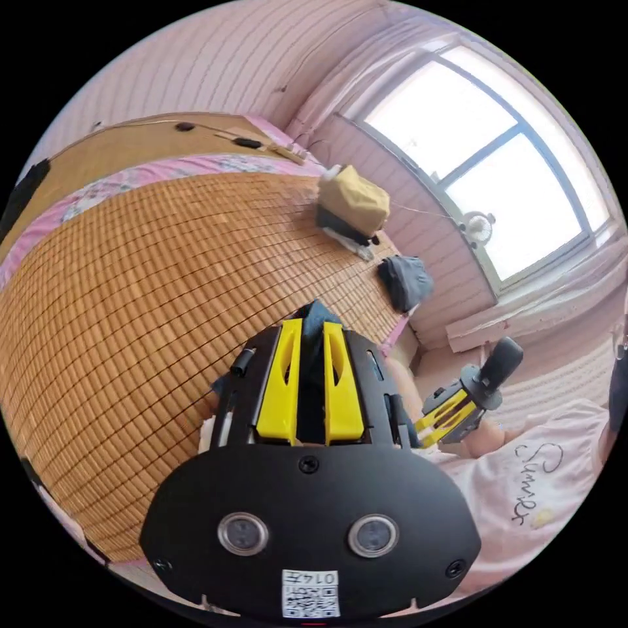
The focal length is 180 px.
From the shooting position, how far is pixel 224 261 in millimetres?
350

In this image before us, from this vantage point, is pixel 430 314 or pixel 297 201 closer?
pixel 297 201

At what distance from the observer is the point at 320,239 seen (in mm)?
557

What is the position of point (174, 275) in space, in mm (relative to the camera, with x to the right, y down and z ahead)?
(-267, -86, 282)

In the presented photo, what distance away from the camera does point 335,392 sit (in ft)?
0.246

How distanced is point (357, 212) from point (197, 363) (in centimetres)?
56.1

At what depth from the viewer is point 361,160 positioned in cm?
110.4

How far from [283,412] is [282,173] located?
0.899 meters

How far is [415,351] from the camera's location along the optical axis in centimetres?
165.8

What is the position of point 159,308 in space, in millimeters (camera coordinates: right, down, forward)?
(-270, -21, 251)

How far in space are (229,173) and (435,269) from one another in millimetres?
1443

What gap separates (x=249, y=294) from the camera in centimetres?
35.6

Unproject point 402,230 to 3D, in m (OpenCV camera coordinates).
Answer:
(0.675, -0.698, 1.240)

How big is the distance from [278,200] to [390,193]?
1087 millimetres

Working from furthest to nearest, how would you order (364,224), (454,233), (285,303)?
(454,233) > (364,224) > (285,303)

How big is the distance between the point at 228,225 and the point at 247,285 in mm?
181

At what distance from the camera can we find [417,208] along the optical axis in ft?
3.559

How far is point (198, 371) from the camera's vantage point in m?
0.251

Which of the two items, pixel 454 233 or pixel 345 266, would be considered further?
pixel 454 233

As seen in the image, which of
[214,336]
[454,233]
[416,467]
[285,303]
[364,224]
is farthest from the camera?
[454,233]

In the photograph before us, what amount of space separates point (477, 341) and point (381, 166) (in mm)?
1519

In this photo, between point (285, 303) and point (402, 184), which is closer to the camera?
point (285, 303)

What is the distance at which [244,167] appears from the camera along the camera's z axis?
52.5 centimetres
